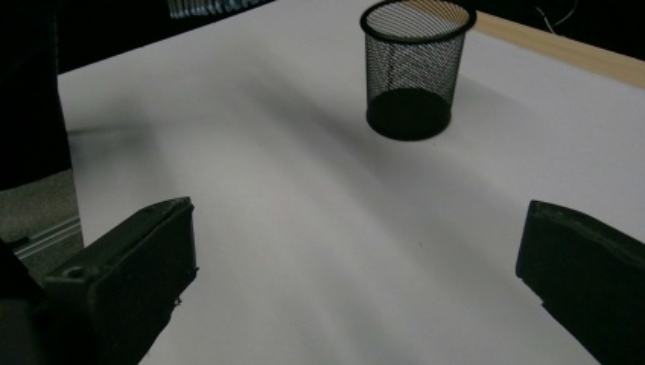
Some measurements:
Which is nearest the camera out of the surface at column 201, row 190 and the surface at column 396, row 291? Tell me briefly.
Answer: The surface at column 396, row 291 is in front.
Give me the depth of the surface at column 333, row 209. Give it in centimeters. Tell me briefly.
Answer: Its depth is about 26.7 cm.
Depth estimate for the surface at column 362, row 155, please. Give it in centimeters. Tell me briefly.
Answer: 30.4 cm from the camera.
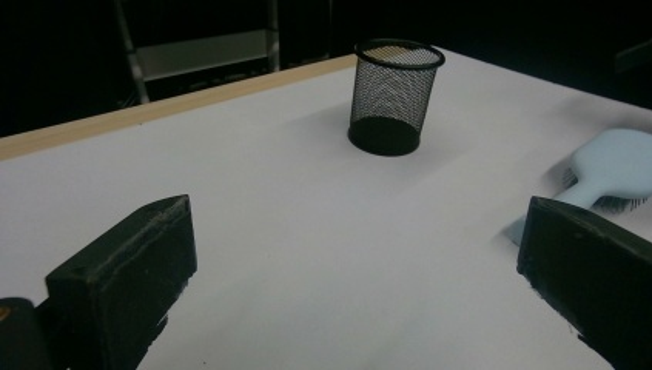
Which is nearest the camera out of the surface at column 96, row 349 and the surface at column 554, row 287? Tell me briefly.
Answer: The surface at column 96, row 349 is in front.
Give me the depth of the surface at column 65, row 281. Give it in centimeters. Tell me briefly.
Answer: Its depth is about 5.2 cm.
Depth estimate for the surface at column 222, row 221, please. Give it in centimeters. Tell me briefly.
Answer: 27.2 cm from the camera.
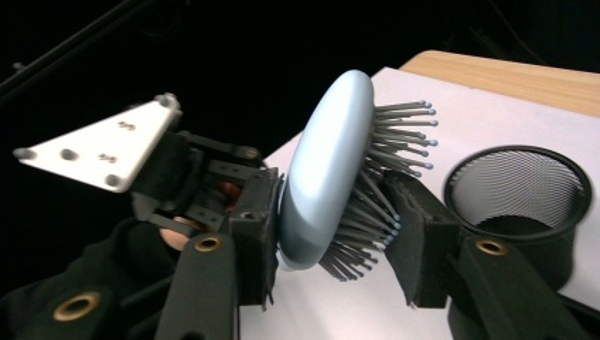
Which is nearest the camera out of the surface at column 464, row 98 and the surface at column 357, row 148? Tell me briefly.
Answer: The surface at column 357, row 148 is in front.
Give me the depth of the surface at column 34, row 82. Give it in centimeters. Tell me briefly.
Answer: Its depth is about 80.9 cm.
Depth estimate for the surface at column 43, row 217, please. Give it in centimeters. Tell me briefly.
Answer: 95.7 cm from the camera.
